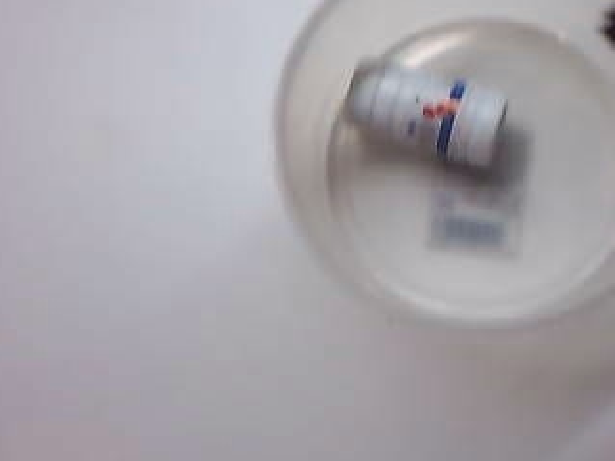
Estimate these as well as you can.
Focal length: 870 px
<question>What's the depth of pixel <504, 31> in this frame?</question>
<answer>Around 38.0 cm</answer>
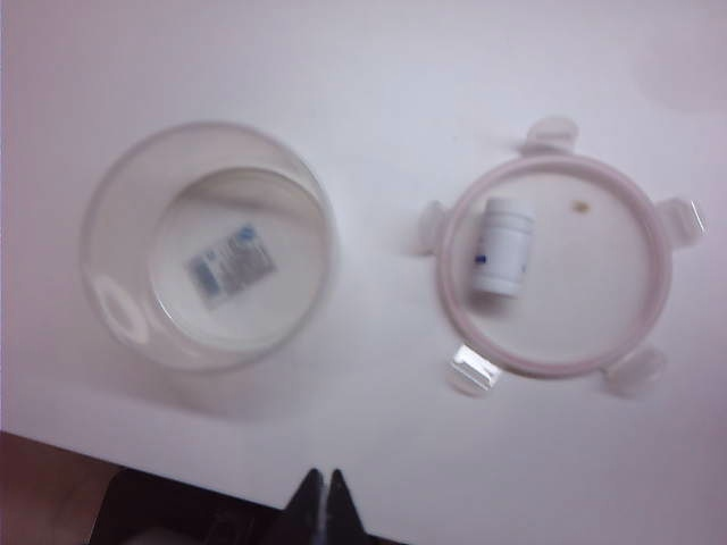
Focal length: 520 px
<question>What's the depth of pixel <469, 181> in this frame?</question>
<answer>Around 37.2 cm</answer>
